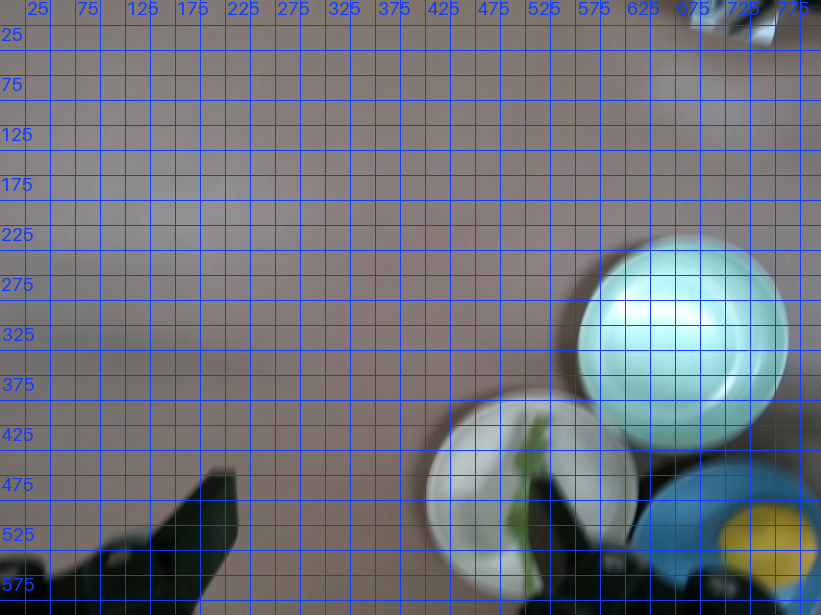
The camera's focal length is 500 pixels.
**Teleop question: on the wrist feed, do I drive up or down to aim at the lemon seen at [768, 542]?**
down

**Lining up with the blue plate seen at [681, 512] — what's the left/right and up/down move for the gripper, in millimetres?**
267 right, 159 down

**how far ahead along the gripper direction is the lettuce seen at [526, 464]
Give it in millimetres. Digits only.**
304

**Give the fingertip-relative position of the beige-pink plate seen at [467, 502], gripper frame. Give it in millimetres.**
61 right, 146 down, 300 forward

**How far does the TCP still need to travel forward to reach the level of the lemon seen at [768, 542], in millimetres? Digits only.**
261

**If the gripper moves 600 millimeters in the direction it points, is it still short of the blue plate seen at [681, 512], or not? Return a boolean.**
False

